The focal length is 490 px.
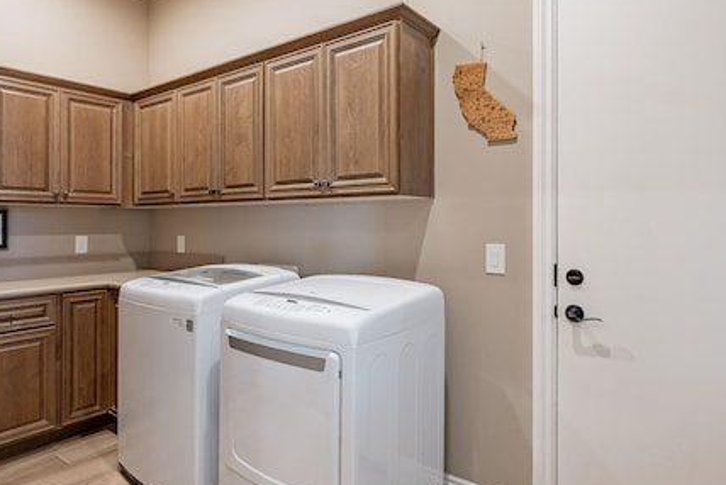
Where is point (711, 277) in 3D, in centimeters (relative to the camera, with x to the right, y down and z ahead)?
(115, 11, 172)

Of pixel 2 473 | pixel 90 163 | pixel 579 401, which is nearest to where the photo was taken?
pixel 579 401

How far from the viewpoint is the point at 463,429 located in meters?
2.23

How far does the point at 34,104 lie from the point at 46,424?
1.87m

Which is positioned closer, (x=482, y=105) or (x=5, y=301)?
(x=482, y=105)

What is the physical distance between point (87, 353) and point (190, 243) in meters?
0.95

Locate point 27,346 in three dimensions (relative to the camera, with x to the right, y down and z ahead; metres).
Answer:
(-1.85, 0.57, 2.62)

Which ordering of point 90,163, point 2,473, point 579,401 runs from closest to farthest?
point 579,401 → point 2,473 → point 90,163

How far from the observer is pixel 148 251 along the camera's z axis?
12.3 feet

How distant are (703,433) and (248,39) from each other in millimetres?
2937

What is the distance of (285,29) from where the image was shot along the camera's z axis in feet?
9.15

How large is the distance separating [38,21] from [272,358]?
290 centimetres

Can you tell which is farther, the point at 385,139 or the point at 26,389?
the point at 26,389

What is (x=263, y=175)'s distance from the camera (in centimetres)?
248

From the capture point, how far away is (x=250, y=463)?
1.84m

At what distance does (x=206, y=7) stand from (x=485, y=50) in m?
2.12

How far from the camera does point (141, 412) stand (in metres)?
2.29

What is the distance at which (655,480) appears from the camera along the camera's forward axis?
1843mm

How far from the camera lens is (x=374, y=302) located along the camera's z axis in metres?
1.78

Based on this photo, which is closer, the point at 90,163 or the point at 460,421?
the point at 460,421

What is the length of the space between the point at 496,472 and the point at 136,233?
2943 mm

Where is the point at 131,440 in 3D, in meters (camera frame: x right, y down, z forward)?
(-1.13, 0.96, 2.37)

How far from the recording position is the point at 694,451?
1767mm
